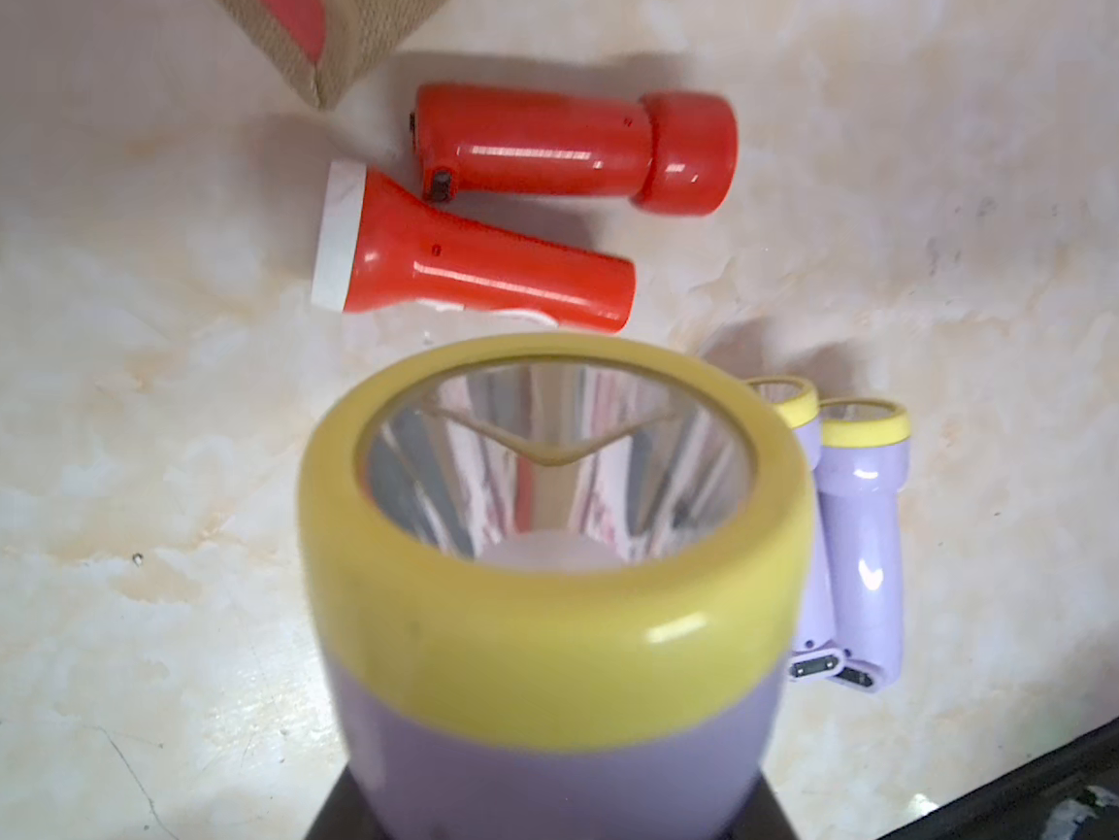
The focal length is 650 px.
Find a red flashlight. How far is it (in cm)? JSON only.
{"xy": [499, 138], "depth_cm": 23.2}
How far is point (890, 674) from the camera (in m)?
0.29
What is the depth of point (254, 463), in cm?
24.4
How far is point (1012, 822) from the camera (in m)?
0.36
